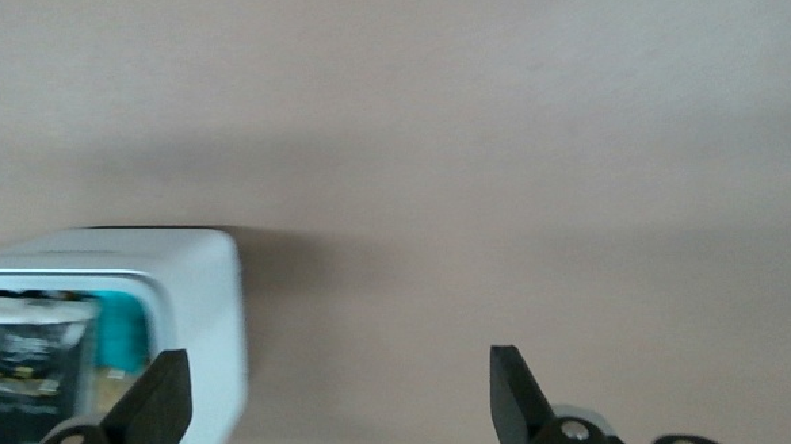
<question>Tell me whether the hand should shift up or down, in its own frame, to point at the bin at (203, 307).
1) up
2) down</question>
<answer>2) down</answer>
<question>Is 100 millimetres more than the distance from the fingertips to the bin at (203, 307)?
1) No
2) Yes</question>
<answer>1) No</answer>
